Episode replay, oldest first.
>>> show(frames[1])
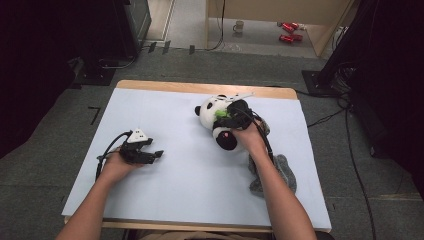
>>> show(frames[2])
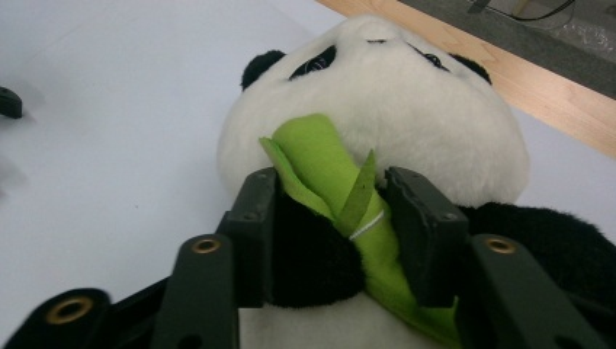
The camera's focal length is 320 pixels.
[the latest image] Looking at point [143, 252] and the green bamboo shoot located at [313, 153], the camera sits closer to the green bamboo shoot located at [313, 153].
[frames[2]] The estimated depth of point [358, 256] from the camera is 8.6 cm.
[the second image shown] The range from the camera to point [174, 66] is 26.3 cm.
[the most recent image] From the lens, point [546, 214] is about 8.8 cm away.
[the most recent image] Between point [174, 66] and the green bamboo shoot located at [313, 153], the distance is 21.9 cm.
